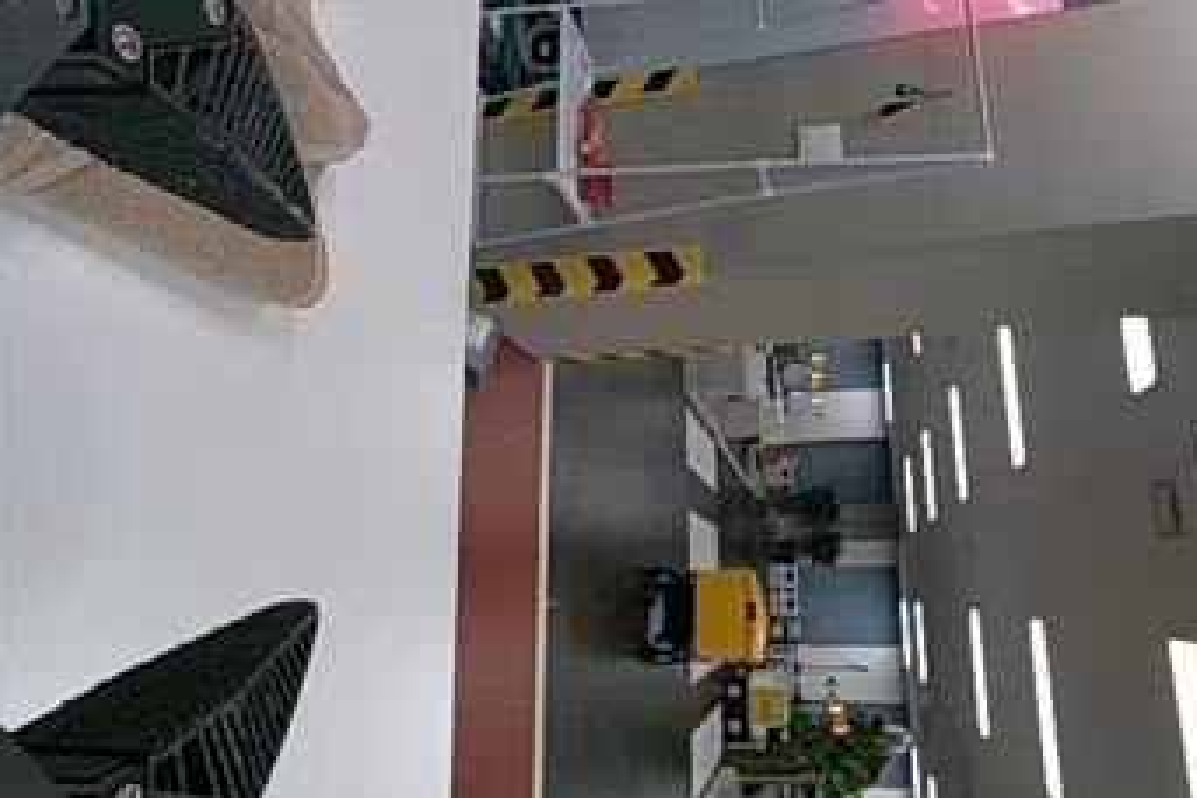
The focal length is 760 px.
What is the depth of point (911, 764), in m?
10.730
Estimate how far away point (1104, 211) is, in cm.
200.9
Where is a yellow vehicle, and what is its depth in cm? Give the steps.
Pixel: (708, 603)
Edges: (649, 616), (768, 616)
Apparent size = 768 - 649 = 119 px
Physical size: about 75.4 cm
Distance = focal length * physical size / apparent size = 760 * 75.4 / 119 = 481.5 cm
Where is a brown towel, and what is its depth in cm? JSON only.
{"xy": [33, 166], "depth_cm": 29.6}
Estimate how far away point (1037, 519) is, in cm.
568.1
